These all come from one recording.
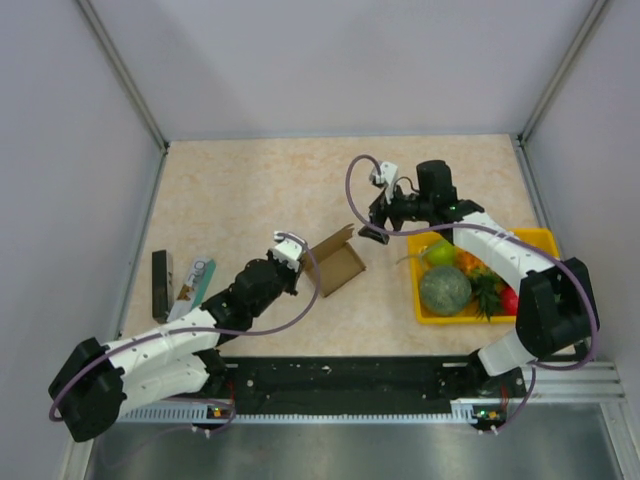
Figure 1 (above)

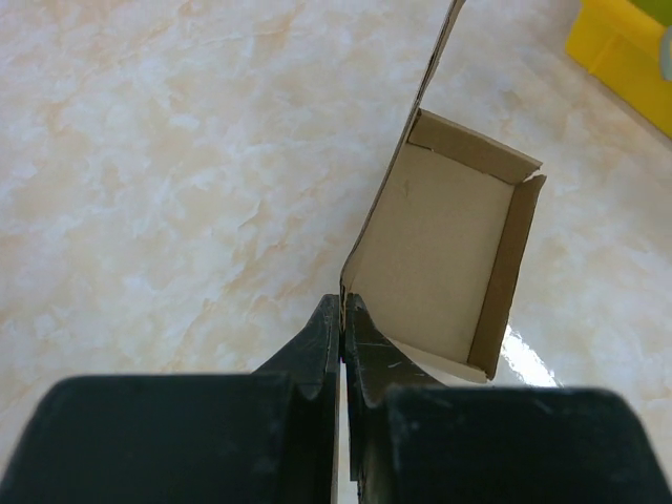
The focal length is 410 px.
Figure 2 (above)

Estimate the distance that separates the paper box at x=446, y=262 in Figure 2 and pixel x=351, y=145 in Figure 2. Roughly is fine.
5 in

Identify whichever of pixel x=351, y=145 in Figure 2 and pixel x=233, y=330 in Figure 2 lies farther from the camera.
Pixel x=351, y=145 in Figure 2

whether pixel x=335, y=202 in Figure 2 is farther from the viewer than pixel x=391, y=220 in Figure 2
Yes

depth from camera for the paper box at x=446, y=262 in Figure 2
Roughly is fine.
10 in

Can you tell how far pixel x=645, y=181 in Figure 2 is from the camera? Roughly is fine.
11 in

